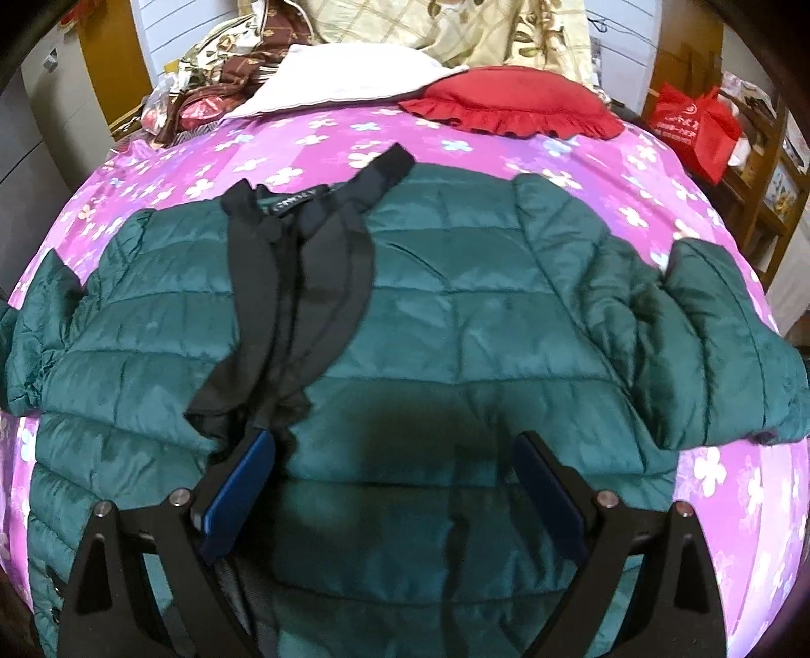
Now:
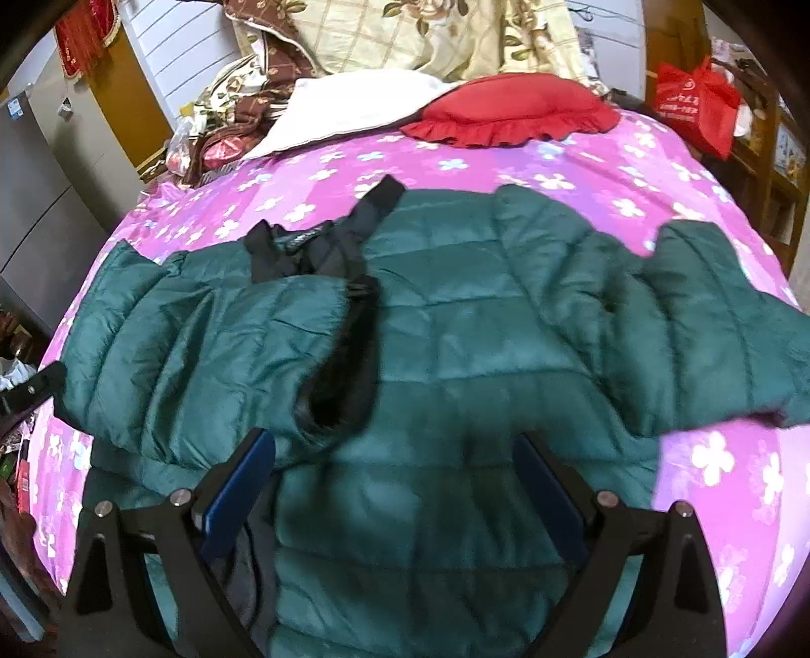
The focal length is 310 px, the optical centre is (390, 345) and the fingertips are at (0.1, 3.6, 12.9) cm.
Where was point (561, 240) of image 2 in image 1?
[589, 240]
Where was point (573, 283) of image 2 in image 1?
[605, 286]
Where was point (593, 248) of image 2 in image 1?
[615, 253]
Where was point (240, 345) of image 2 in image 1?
[218, 323]
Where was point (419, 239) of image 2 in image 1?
[435, 216]
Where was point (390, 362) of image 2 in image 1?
[406, 355]
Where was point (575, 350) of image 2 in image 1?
[607, 358]
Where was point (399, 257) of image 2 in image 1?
[411, 233]
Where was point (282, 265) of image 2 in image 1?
[266, 229]
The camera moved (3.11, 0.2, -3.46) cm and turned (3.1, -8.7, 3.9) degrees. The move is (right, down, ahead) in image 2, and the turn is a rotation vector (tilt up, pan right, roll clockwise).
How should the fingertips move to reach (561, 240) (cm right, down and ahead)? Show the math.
Match in image 1: (589, 240)
Lens distortion: too large to triangulate
Estimated depth: about 18.5 cm
Right of the camera: about 12.0 cm
Down from the camera: about -7.4 cm
From the fingertips = (right, down, depth) - fingertips = (12.0, -7.4, 18.5) - (0.1, 3.6, 12.9) = (11.9, -11.0, 5.6) cm
Between the fingers? no
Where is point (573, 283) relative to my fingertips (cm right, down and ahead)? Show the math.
Match in image 1: (605, 286)
Lens distortion: too large to triangulate
Estimated depth: about 16.4 cm
Right of the camera: about 11.2 cm
Down from the camera: about -3.9 cm
From the fingertips = (right, down, depth) - fingertips = (11.2, -3.9, 16.4) - (0.1, 3.6, 12.9) = (11.1, -7.5, 3.5) cm
Between the fingers? no
